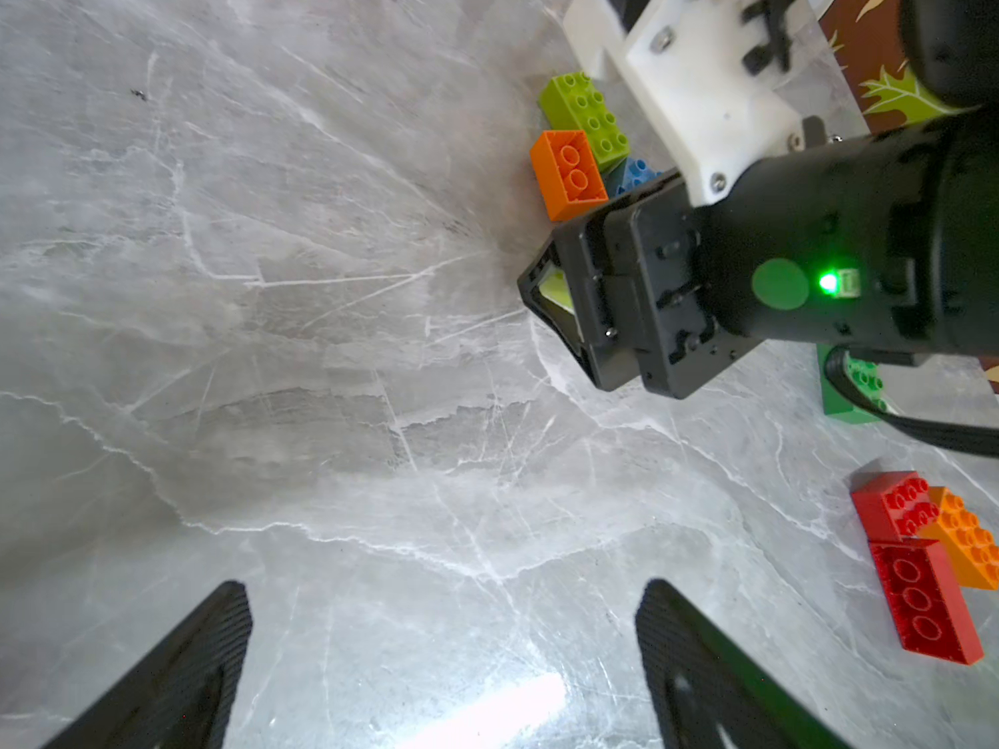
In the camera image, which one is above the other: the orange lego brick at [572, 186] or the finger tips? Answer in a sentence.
In the camera image, the orange lego brick at [572, 186] is above the finger tips.

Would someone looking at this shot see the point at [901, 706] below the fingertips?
Yes.

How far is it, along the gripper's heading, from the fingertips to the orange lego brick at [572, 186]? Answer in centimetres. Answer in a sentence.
The gripper's remaining advance to be level with the orange lego brick at [572, 186] is 22.8 cm.

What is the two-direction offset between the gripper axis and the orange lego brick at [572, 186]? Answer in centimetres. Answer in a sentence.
To center the orange lego brick at [572, 186] on the tool axis, the gripper moves 8.0 cm to the right and 5.0 cm up.

